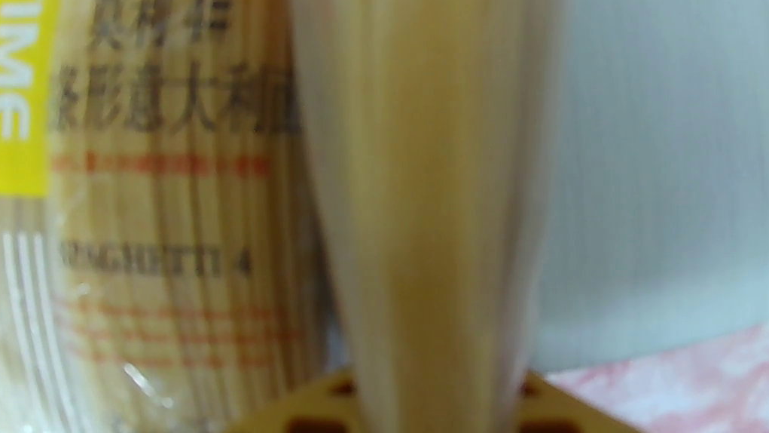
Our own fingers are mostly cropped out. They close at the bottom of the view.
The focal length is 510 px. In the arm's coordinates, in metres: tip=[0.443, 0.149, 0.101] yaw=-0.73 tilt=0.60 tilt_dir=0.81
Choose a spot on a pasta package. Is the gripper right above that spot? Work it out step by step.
Pasta package: at (187, 254)
Spot straight below the gripper: (451, 397)
Error right in the picture ≈ -0.052 m
Error up in the picture ≈ 0.028 m
Picture right, in the arm's axes = (cos(yaw), sin(yaw)) = (cos(-0.73), sin(-0.73)) = (0.745, -0.667)
Picture up, in the arm's axes = (-sin(yaw), cos(yaw)) = (0.667, 0.745)
Move = error right × picture right + error up × picture up = -0.052 × (0.745, -0.667) + 0.028 × (0.667, 0.745) = (-0.020, 0.056) m
Goal = tip + move = (0.443, 0.149) + (-0.020, 0.056) = (0.423, 0.205) m
Distance to move = √((-0.020)² + 0.056²) = 0.059 m
Lined up (within 0.02 m)? 0.059 ≥ 0.02, so no
